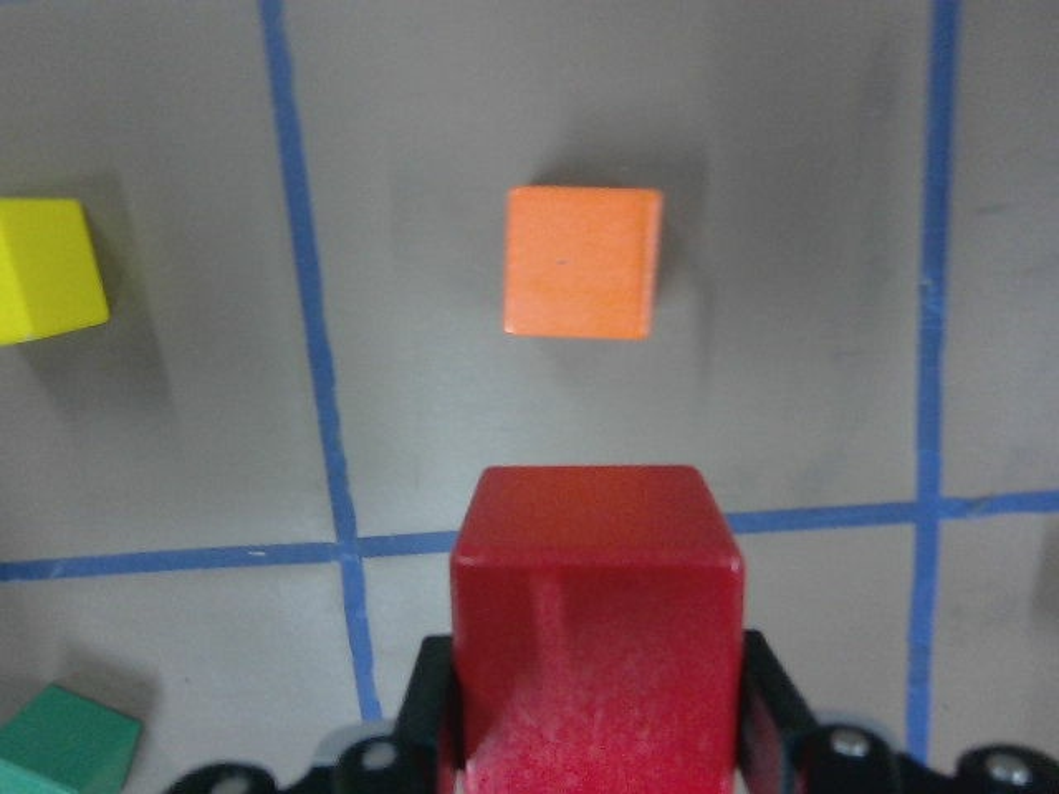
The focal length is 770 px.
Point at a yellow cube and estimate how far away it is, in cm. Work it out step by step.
Position in the image: (53, 296)
Edge pixels: (54, 200), (54, 334)
Size in pixels = 334 − 200 = 134 px
True size ≈ 5.5 cm
Distance from the camera = focal length × true size ÷ size in pixels = 770 × 5.5 ÷ 134 = 31.6 cm
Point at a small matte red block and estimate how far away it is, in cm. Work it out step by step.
Position in the image: (598, 574)
Edge pixels: (454, 630), (740, 630)
Size in pixels = 740 − 454 = 286 px
True size ≈ 4.9 cm
Distance from the camera = focal length × true size ÷ size in pixels = 770 × 4.9 ÷ 286 = 13.2 cm
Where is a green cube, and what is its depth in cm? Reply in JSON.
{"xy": [68, 745], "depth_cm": 37.9}
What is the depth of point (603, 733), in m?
0.134
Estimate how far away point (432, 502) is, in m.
0.356
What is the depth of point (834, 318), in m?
0.322
